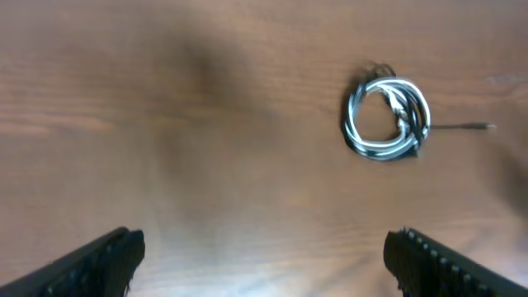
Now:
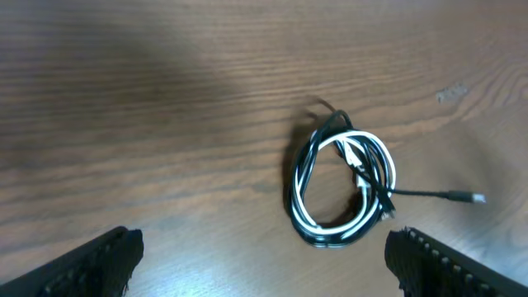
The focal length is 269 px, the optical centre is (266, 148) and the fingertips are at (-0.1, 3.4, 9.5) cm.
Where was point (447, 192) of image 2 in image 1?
[468, 124]
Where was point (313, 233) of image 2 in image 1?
[359, 143]
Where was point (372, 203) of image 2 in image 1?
[408, 136]
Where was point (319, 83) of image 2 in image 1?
[375, 52]
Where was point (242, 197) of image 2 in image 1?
[312, 111]
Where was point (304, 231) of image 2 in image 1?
[352, 141]
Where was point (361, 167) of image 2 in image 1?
[402, 110]
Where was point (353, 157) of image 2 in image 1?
[396, 103]
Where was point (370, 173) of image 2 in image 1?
[409, 116]
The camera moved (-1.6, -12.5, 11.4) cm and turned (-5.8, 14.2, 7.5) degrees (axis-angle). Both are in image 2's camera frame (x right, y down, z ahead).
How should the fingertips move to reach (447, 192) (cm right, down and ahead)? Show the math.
Same point in image 1: (468, 124)
Lens distortion: small
Corrected for the turn = (468, 124) rotated by (5.8, -14.2, -7.5) degrees = (375, 82)
Disparity in y = 82 - 192 = -110 px
Pixels from centre = 82 - 148 = -66 px
Depth = (focal length × move down - pixels from centre × move ahead) / disparity = (269 × (-12.5) - (-66) × 11.4) / (-110) = (-3362.5 - (-752.4)) / (-110) = -2610.1 / (-110) = 23.7 cm
Right of the camera ≈ 16.2 cm
Down from the camera ≈ 3.9 cm
From the fingertips = (right, down, depth) - fingertips = (16.2, 3.9, 23.7) - (-0.1, 3.4, 9.5) = (16.3, 0.5, 14.2) cm
Between the fingers? no
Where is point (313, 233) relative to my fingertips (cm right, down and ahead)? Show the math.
Same point in image 1: (359, 143)
Lens distortion: small
Corrected for the turn = (359, 143) rotated by (5.8, -14.2, -7.5) degrees = (286, 109)
Disparity in y = 109 - 233 = -124 px
Pixels from centre = 109 - 148 = -39 px
Depth = (focal length × move down - pixels from centre × move ahead) / disparity = (269 × (-12.5) - (-39) × 11.4) / (-124) = (-3362.5 - (-444.6)) / (-124) = -2917.9 / (-124) = 23.5 cm
Right of the camera = (x - centre x) × depth / focal length = (313 - 266) × 23.5 / 269 = 4.1 cm
Down from the camera = (y - centre y) × depth / focal length = (233 - 148) × 23.5 / 269 = 7.4 cm
From the fingertips = (right, down, depth) - fingertips = (4.1, 7.4, 23.5) - (-0.1, 3.4, 9.5) = (4.2, 4.0, 14.0) cm
Between the fingers? no
